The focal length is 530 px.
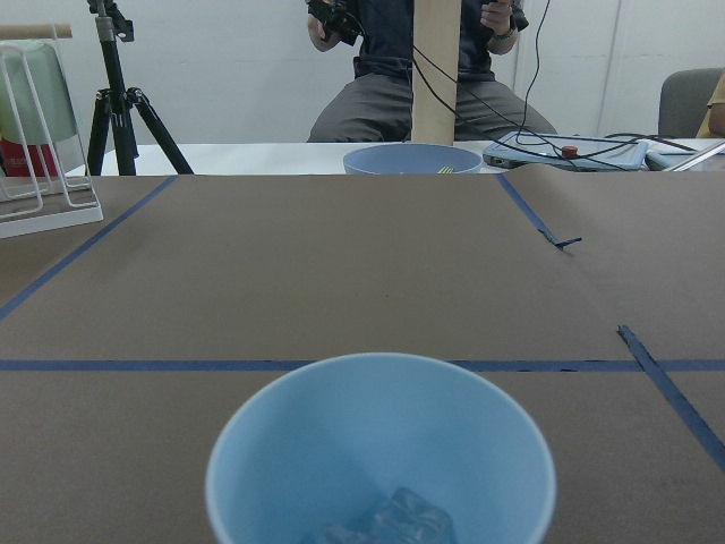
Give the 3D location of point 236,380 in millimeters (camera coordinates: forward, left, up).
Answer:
(286, 69, -57)

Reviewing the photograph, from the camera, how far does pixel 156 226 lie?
500mm

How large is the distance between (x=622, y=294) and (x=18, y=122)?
0.532 meters

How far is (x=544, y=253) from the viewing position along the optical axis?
1.415ft

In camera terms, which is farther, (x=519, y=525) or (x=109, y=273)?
(x=109, y=273)

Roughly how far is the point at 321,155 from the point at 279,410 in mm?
1078

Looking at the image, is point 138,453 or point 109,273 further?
point 109,273

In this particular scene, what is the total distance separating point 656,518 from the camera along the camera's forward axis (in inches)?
7.98

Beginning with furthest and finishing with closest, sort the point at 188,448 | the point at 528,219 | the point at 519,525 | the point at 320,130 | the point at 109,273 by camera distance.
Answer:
1. the point at 320,130
2. the point at 528,219
3. the point at 109,273
4. the point at 188,448
5. the point at 519,525

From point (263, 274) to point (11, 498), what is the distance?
0.722 ft

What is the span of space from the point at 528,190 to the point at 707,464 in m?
0.396

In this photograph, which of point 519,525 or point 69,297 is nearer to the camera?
point 519,525

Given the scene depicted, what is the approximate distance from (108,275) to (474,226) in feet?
1.029

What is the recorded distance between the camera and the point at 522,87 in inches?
95.22

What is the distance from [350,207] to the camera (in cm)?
54.1

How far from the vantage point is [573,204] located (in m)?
0.541

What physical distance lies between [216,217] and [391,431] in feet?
1.327

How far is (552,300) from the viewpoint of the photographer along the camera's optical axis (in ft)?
1.182

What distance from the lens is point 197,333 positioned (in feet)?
1.075

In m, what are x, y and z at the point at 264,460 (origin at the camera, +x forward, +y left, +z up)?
(0.140, 0.026, -0.049)

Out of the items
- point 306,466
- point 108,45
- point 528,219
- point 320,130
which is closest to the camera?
point 306,466

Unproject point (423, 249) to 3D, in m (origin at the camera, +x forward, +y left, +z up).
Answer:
(0.442, -0.050, 0.021)

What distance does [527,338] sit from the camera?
31.9 centimetres
